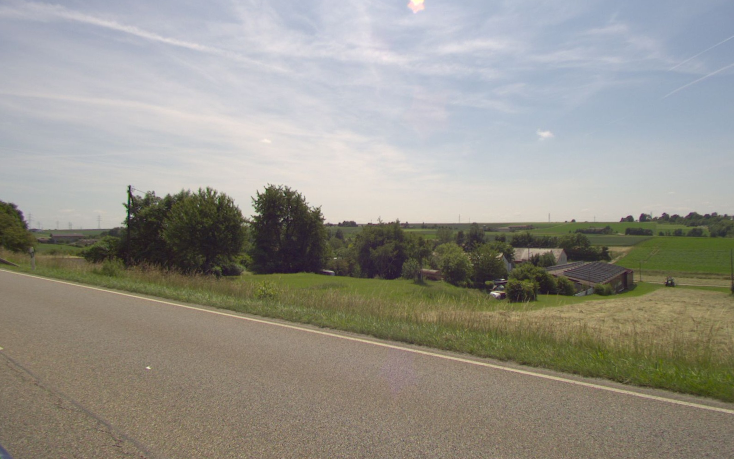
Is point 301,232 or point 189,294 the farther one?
point 301,232

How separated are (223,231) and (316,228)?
27.5 meters

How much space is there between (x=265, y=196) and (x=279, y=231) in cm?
566

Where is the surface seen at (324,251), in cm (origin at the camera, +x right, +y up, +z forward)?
(-649, -318, 7020)

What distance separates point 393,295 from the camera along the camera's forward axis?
32.2 m

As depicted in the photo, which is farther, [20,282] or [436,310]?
[436,310]

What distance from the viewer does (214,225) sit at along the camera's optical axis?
138 feet

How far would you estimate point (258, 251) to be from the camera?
67.8 m

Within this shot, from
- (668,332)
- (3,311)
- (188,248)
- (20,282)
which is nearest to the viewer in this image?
(3,311)

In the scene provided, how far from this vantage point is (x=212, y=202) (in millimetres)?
43358

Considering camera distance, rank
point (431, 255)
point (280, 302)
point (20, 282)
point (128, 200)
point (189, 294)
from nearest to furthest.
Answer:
point (280, 302)
point (189, 294)
point (20, 282)
point (431, 255)
point (128, 200)

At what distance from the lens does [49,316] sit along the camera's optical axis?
9.11 metres

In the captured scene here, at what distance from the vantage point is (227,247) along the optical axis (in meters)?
41.8

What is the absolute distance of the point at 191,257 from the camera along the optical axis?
143ft

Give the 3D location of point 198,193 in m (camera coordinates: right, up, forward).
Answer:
(-16.30, 3.39, 44.18)

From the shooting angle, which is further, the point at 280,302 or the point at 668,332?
the point at 668,332

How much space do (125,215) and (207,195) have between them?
15.3 meters

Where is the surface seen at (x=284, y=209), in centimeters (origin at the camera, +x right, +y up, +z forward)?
(-1265, 297, 7072)

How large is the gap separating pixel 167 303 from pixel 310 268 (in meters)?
59.2

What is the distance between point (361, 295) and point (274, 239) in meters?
46.6

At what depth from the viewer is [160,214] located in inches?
2045

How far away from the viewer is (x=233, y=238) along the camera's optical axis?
43.4 meters

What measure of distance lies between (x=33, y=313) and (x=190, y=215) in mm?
32899
